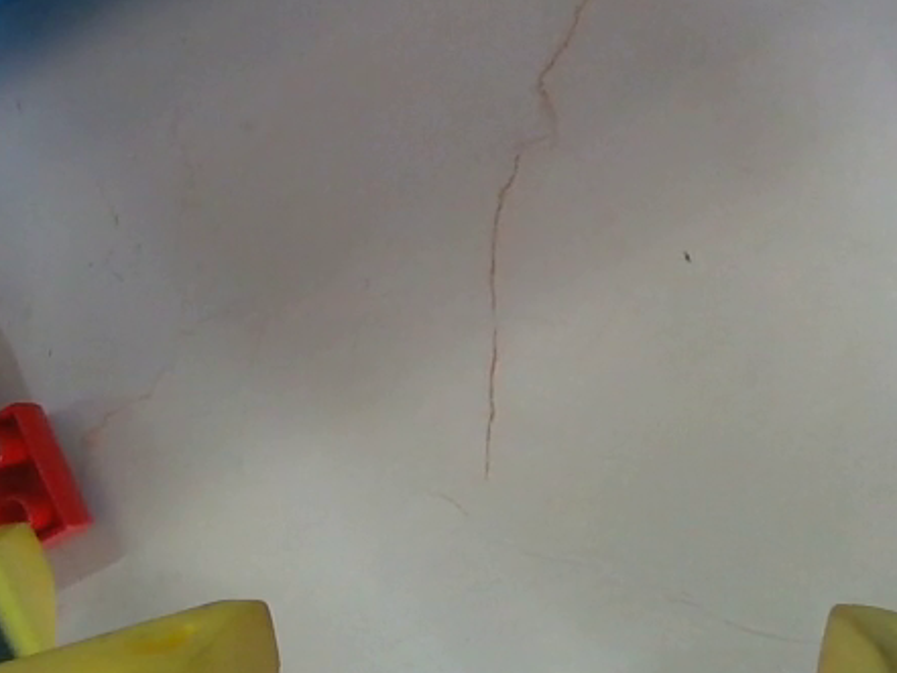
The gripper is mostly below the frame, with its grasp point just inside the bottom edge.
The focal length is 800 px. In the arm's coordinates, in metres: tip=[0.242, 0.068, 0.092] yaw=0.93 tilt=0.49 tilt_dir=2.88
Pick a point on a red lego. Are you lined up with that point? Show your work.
Red lego: pixel (3, 470)
Going straight down, the gripper lands at: (620, 509)
Gap right in the picture ≈ -0.138 m
Gap up in the picture ≈ 0.007 m
Picture right, in the arm's axes = (cos(yaw), sin(yaw)) = (cos(0.93), sin(0.93)) = (0.598, 0.802)
Picture up, in the arm's axes = (-sin(yaw), cos(yaw)) = (-0.802, 0.598)
Move = gap right · picture right + gap up · picture up = -0.138 · (0.598, 0.802) + 0.007 · (-0.802, 0.598) = (-0.088, -0.106) m
Goal = tip + move = (0.242, 0.068) + (-0.088, -0.106) = (0.154, -0.038) m
Distance to move = √((-0.088)² + (-0.106)²) = 0.138 m
Lined up (within 0.02 m)? 0.138 ≥ 0.02, so no
